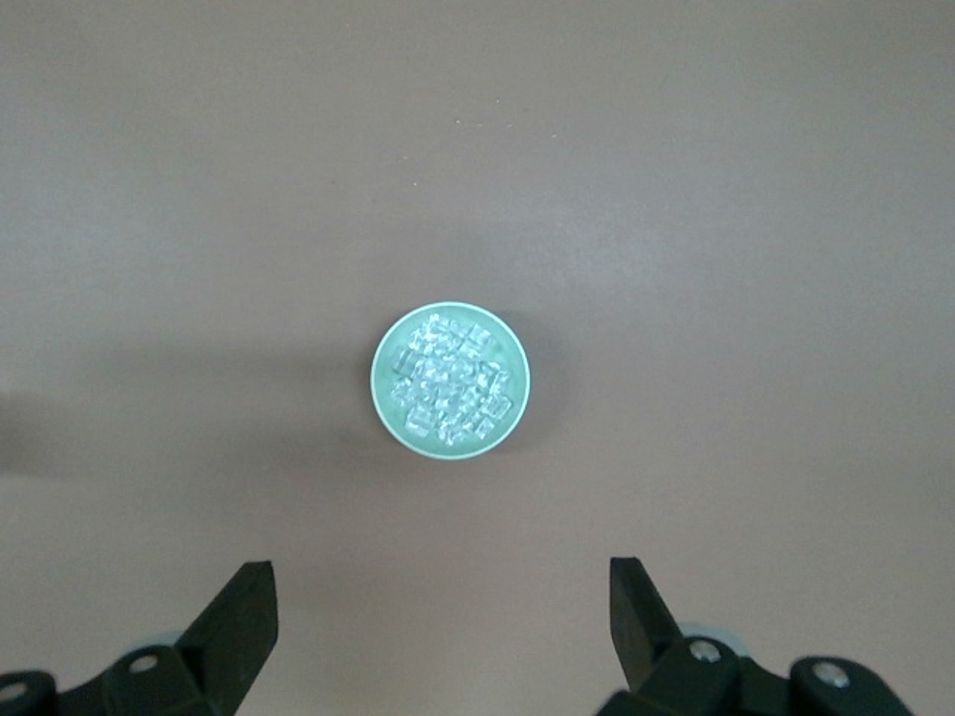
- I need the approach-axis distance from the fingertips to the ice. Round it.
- 36 centimetres.
